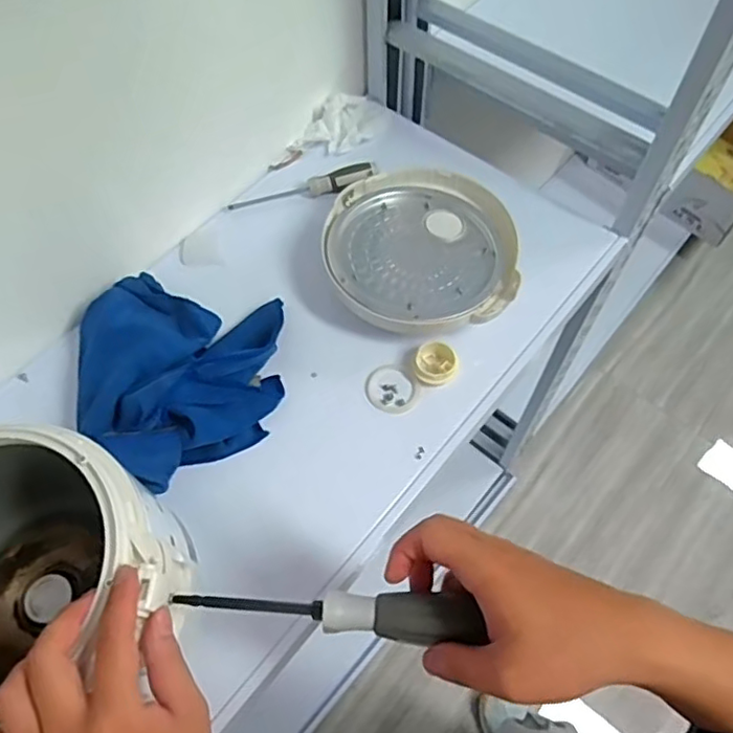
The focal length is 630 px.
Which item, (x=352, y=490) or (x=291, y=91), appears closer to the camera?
(x=352, y=490)

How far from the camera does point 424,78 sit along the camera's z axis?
909 mm

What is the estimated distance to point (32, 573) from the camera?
48.6cm

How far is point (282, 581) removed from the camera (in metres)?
0.550

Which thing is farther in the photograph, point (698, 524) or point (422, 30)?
point (698, 524)

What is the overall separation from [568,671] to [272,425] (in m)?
0.374

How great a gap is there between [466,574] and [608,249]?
52.9 centimetres

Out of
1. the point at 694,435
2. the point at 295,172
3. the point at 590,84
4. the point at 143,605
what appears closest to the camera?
the point at 143,605

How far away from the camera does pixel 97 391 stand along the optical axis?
60.4 centimetres

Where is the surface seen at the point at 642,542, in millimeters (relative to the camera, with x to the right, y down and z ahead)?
(658, 421, 1509)

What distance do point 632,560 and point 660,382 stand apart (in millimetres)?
493

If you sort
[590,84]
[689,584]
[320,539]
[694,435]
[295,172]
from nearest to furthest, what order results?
[320,539], [590,84], [295,172], [689,584], [694,435]

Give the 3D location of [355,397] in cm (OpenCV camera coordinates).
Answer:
(-1.1, 3.1, 64.4)

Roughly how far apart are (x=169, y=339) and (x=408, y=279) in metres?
0.250

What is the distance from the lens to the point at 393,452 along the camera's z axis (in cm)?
61.6

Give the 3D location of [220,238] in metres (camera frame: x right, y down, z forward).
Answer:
(-0.173, -0.152, 0.750)

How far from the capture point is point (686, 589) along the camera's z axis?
57.55 inches

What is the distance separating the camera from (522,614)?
333mm

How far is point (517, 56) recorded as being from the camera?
784 millimetres

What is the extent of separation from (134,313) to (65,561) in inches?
9.90

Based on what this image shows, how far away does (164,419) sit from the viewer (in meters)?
0.559

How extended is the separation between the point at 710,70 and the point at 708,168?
1.672 meters

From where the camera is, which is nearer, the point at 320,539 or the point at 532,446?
the point at 320,539
